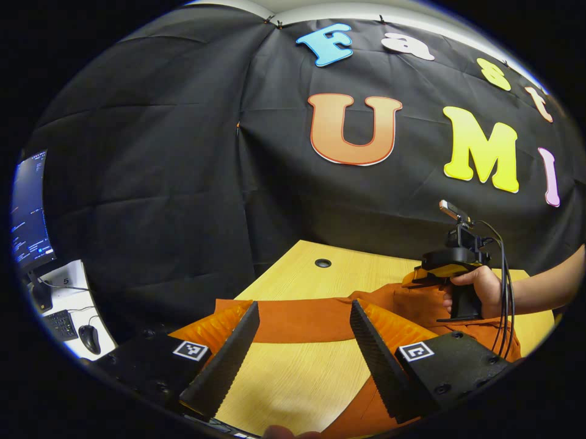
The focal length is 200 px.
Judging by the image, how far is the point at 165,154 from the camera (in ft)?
1.59

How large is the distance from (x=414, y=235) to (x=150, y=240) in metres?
0.86

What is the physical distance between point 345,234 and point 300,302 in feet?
1.17

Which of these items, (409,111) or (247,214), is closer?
(409,111)

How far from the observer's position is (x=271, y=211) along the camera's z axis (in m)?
0.73

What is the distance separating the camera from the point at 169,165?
0.51 metres

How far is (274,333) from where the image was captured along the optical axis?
0.30 metres

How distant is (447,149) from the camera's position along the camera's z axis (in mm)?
428

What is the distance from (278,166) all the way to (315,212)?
0.22 m

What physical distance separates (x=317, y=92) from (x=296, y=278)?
0.69 metres

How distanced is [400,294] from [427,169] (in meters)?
0.42

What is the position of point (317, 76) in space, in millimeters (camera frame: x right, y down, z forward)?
(70, -589, 522)

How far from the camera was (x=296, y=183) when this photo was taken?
64.6 cm

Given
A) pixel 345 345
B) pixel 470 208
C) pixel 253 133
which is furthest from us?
pixel 253 133

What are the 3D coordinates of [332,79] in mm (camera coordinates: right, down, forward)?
(122, -560, 507)

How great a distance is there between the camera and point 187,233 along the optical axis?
594mm

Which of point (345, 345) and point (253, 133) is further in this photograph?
point (253, 133)

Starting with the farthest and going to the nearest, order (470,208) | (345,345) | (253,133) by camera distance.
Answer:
1. (253,133)
2. (470,208)
3. (345,345)

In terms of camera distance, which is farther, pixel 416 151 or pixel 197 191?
pixel 197 191

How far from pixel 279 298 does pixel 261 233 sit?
380 mm

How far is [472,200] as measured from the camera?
424 millimetres

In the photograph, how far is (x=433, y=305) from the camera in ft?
1.04

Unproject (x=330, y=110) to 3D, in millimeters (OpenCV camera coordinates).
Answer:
(114, -410, 541)
